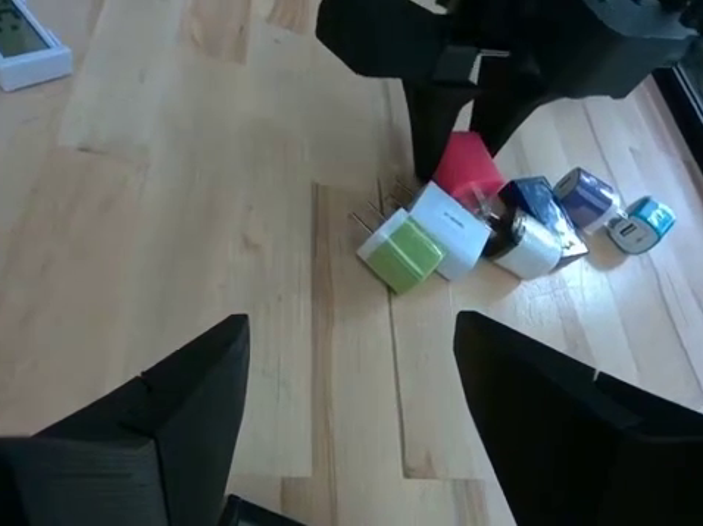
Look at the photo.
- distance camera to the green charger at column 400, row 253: 0.239 meters
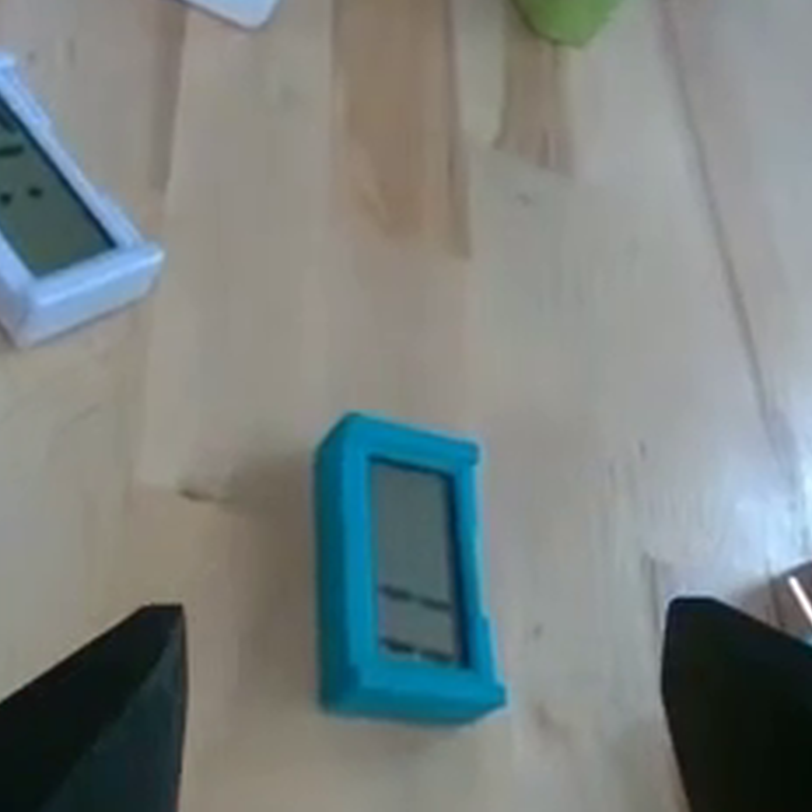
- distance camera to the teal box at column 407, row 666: 0.228 meters
